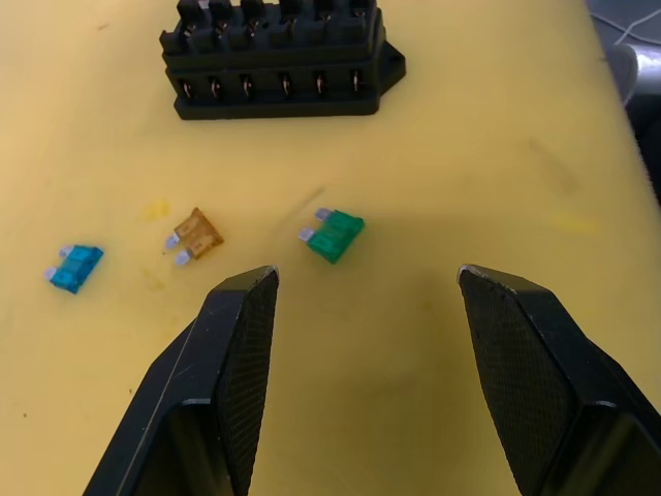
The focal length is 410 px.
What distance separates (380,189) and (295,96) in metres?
0.059

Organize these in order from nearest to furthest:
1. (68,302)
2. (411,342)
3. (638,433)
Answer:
(638,433) → (411,342) → (68,302)

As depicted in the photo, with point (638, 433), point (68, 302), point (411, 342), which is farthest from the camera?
point (68, 302)

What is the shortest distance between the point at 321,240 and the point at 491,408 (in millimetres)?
74

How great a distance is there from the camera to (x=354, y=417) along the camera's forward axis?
0.283ft

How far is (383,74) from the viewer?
16.5cm

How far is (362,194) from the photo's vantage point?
0.144 m

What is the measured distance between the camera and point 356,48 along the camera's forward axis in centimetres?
15.1

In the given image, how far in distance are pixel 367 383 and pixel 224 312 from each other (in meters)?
0.044

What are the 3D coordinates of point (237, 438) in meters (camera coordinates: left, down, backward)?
(0.015, 0.032, -0.064)

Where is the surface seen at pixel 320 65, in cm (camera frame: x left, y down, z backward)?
(0.4, -6.8, -15.9)

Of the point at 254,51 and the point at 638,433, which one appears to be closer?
the point at 638,433

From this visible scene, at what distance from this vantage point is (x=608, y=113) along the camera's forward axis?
5.77 inches

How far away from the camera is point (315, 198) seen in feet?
0.482

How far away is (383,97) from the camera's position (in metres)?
0.166

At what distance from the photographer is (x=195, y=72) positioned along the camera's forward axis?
17.3 cm

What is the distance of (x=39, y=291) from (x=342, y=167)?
122 mm

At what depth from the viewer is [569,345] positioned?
62 millimetres

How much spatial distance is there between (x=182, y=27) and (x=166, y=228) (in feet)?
0.290

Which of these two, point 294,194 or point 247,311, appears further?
point 294,194

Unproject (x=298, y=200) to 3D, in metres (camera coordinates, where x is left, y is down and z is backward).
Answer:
(0.011, -0.014, -0.148)

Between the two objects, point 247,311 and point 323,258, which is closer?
point 247,311
